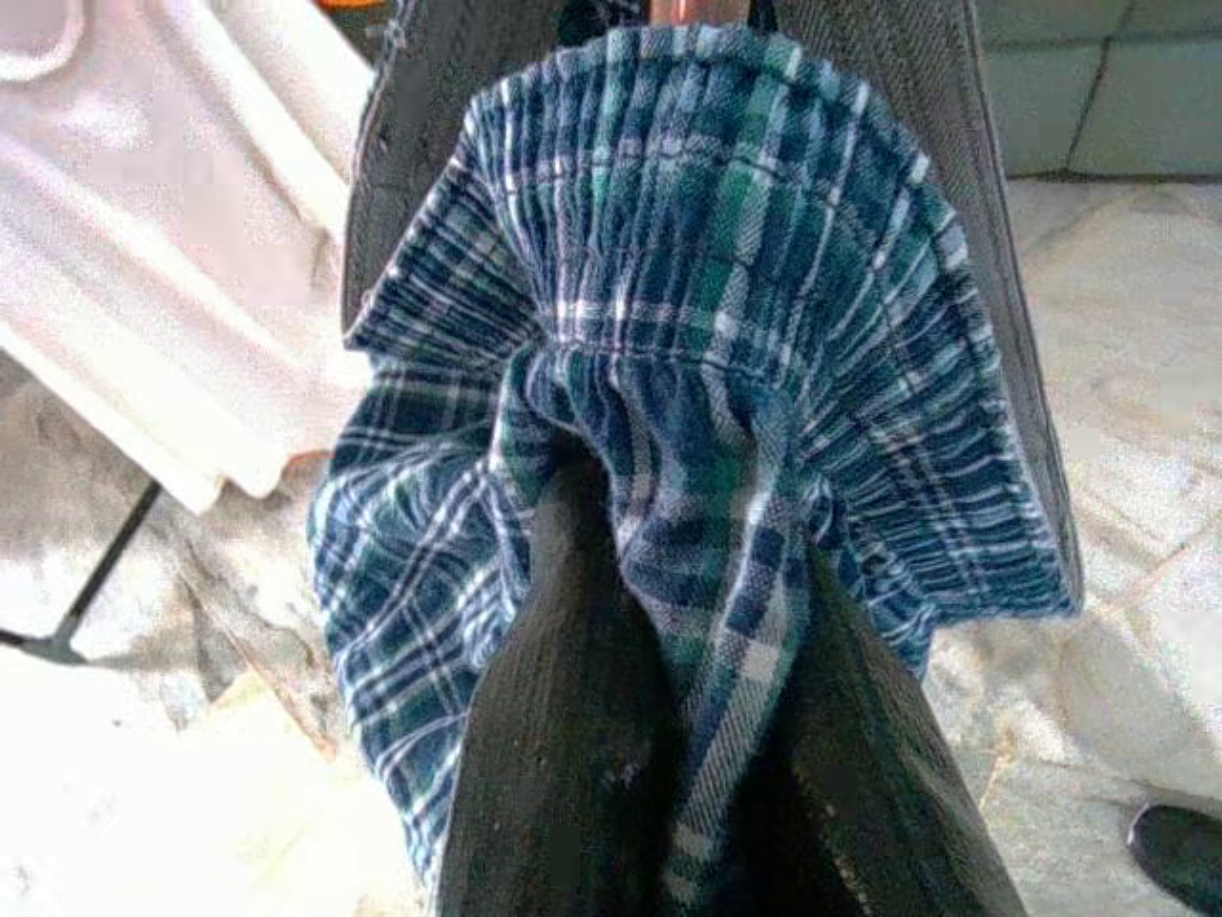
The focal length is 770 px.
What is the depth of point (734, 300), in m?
0.07
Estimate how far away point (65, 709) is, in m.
0.95
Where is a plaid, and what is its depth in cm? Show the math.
Pixel: (684, 256)
Endpoints: (534, 64), (744, 771)
Size in the image = sqrt((744 - 534)**2 + (771 - 64)**2) = 738 px
Actual size ~ 6.7 cm
Depth = focal length * actual size / size in the image = 770 * 6.7 / 738 = 7.0 cm
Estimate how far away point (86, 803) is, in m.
0.88
